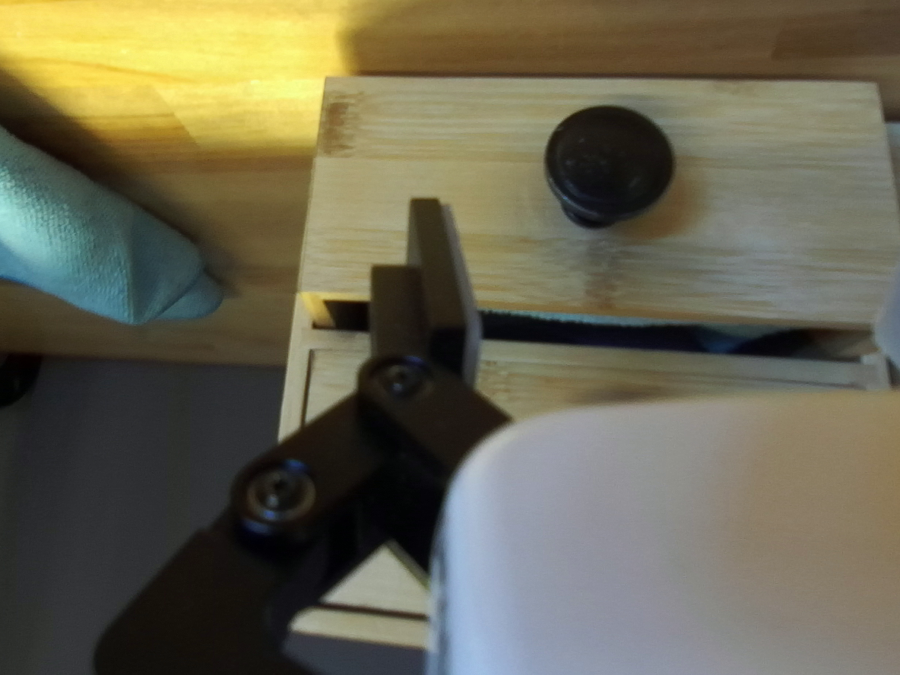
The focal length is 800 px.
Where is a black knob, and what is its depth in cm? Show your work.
Location: (607, 165)
Endpoints: (549, 185), (668, 141)
Apparent size = √((668 - 549)² + (185 - 141)²) = 127 px
Real size ≈ 3.1 cm
Depth = focal length · real size / apparent size = 800 · 3.1 / 127 = 19.5 cm
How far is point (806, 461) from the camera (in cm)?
7.0
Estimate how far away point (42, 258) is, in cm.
32.8
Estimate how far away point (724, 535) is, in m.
0.06
